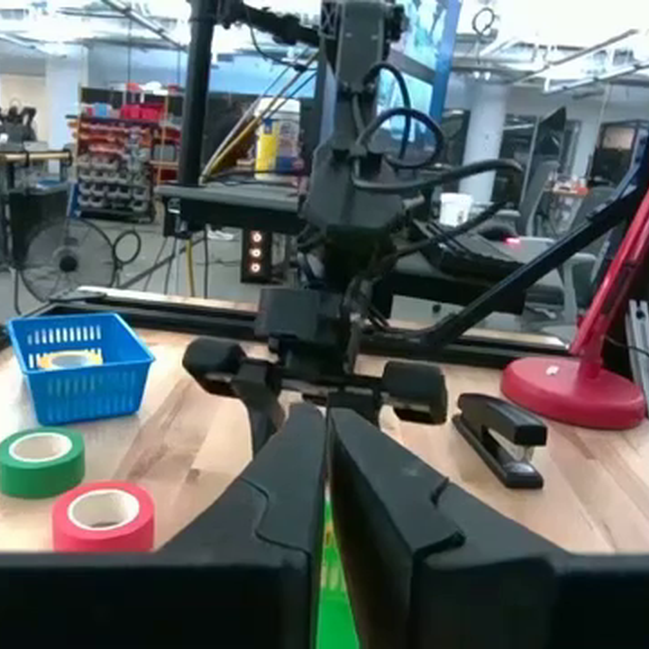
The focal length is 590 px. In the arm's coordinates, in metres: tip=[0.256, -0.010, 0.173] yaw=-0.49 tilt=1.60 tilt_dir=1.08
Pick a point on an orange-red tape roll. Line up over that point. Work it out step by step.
Orange-red tape roll: at (107, 512)
Spot straight below the gripper: below the picture
Gap right in the picture ~ -0.104 m
Gap up in the picture ~ 0.221 m
Picture right, in the arm's axes = (cos(yaw), sin(yaw)) = (cos(-0.49), sin(-0.49)) = (0.882, -0.471)
Picture up, in the arm's axes = (-sin(yaw), cos(yaw)) = (0.471, 0.882)
Move = gap right * picture right + gap up * picture up = -0.104 * (0.882, -0.471) + 0.221 * (0.471, 0.882) = (0.012, 0.244) m
Target = tip + move = (0.256, -0.010) + (0.012, 0.244) = (0.268, 0.234) m
Length of the move = sqrt(0.012**2 + 0.244**2) = 0.244 m
Lined up before moving (within 0.02 m)? 0.244 >= 0.02, so no
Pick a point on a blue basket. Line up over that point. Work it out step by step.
Blue basket: at (85, 393)
Spot straight below the gripper: below the picture
Gap right in the picture ~ -0.159 m
Gap up in the picture ~ 0.355 m
Picture right, in the arm's axes = (cos(yaw), sin(yaw)) = (cos(-0.49), sin(-0.49)) = (0.882, -0.471)
Picture up, in the arm's axes = (-sin(yaw), cos(yaw)) = (0.471, 0.882)
Move = gap right * picture right + gap up * picture up = -0.159 * (0.882, -0.471) + 0.355 * (0.471, 0.882) = (0.027, 0.388) m
Target = tip + move = (0.256, -0.010) + (0.027, 0.388) = (0.283, 0.378) m
Length of the move = sqrt(0.027**2 + 0.388**2) = 0.389 m
Lined up before moving (within 0.02 m)? 0.389 >= 0.02, so no
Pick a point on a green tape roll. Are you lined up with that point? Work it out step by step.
Green tape roll: at (42, 451)
Spot straight below the gripper: below the picture
Gap right in the picture ~ -0.170 m
Gap up in the picture ~ 0.285 m
Picture right, in the arm's axes = (cos(yaw), sin(yaw)) = (cos(-0.49), sin(-0.49)) = (0.882, -0.471)
Picture up, in the arm's axes = (-sin(yaw), cos(yaw)) = (0.471, 0.882)
Move = gap right * picture right + gap up * picture up = -0.170 * (0.882, -0.471) + 0.285 * (0.471, 0.882) = (-0.016, 0.331) m
Target = tip + move = (0.256, -0.010) + (-0.016, 0.331) = (0.240, 0.321) m
Length of the move = sqrt((-0.016)**2 + 0.331**2) = 0.331 m
Lined up (within 0.02 m)? 0.331 >= 0.02, so no
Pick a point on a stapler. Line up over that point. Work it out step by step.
Stapler: at (494, 420)
Spot straight below the gripper: below the picture
Gap right in the picture ~ 0.185 m
Gap up in the picture ~ 0.339 m
Picture right, in the arm's axes = (cos(yaw), sin(yaw)) = (cos(-0.49), sin(-0.49)) = (0.882, -0.471)
Picture up, in the arm's axes = (-sin(yaw), cos(yaw)) = (0.471, 0.882)
Move = gap right * picture right + gap up * picture up = 0.185 * (0.882, -0.471) + 0.339 * (0.471, 0.882) = (0.323, 0.212) m
Target = tip + move = (0.256, -0.010) + (0.323, 0.212) = (0.579, 0.202) m
Length of the move = sqrt(0.323**2 + 0.212**2) = 0.386 m
Lined up before moving (within 0.02 m)? 0.386 >= 0.02, so no
